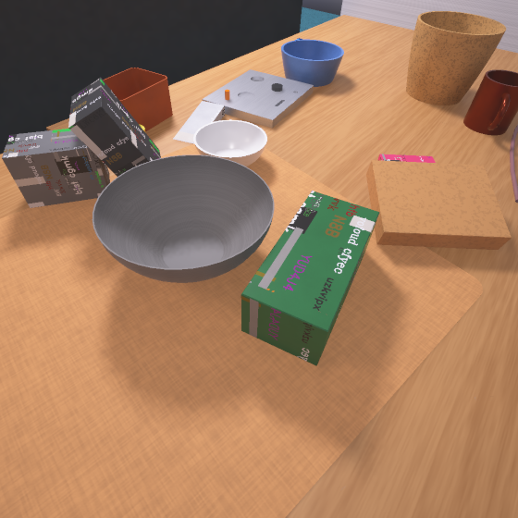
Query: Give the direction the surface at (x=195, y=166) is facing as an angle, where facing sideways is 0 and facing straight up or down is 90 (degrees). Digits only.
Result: 17
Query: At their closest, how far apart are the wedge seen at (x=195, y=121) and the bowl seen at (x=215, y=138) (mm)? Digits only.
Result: 30
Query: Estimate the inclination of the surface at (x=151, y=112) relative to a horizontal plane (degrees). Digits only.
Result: 90
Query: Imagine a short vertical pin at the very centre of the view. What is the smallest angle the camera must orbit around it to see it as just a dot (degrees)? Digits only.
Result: 42
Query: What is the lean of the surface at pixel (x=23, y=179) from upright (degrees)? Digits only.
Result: 0
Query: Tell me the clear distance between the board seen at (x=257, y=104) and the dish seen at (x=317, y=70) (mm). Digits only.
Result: 13
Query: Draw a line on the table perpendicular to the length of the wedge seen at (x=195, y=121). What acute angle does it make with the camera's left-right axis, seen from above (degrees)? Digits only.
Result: 18
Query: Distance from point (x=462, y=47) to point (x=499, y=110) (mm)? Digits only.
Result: 130
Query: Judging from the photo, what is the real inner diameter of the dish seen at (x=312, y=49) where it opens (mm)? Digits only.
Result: 114
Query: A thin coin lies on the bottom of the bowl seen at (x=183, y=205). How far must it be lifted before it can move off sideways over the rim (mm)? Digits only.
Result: 67
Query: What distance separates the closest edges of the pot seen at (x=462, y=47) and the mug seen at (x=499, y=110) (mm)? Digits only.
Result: 31
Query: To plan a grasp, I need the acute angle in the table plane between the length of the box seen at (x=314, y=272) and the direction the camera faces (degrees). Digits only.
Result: 25
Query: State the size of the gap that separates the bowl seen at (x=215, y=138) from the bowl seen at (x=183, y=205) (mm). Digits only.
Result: 58
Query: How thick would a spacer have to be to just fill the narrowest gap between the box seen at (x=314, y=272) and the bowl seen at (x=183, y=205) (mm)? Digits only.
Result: 11
